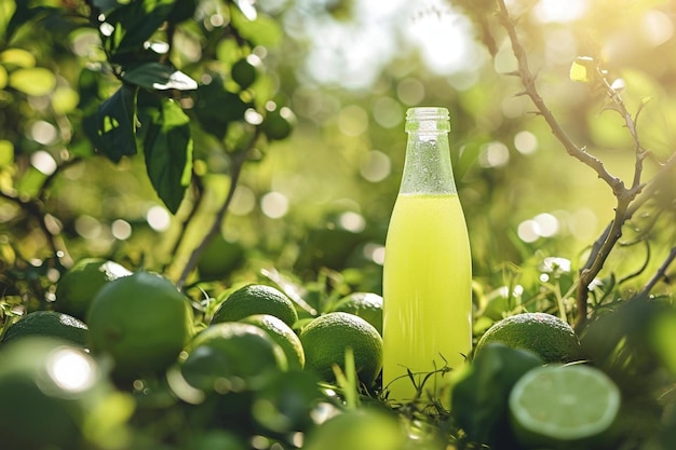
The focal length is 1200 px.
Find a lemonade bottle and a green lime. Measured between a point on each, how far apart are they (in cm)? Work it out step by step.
Lemonade bottle: pixel (426, 266), depth ≈ 80.7 cm
Green lime: pixel (536, 337), depth ≈ 76.5 cm
Difference in the image plane ≈ 8.0 cm
Depth difference = 80.7 − 76.5 = 4.2 cm
Distance = √(difference in the image plane² + depth difference²) = √(8.0² + 4.2²) = 9.0 cm
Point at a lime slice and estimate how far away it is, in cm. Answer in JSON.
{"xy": [563, 405], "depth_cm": 64.5}
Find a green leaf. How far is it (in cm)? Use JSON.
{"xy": [166, 148], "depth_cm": 85.8}
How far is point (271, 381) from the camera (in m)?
0.626
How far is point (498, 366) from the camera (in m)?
0.668
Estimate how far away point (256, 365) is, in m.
0.667
